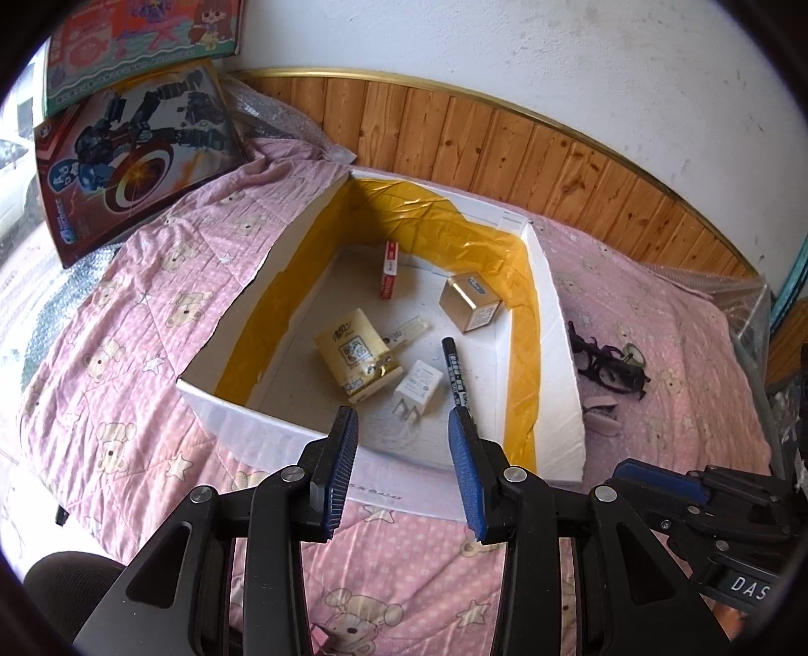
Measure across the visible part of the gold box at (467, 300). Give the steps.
Physical span ≈ 5.8 cm
Edges: (448, 317), (487, 284)
Apparent span = √((487 − 448)² + (317 − 284)²) = 51 px
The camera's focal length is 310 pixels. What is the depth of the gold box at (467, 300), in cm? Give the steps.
Depth = focal length × physical span / apparent span = 310 × 5.8 / 51 = 35.3 cm
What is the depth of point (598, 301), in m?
0.46
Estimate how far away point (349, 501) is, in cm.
21.5
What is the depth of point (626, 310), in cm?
47.0
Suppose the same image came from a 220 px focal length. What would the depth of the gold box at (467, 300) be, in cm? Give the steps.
Depth = focal length × physical span / apparent span = 220 × 5.8 / 51 = 25.0 cm
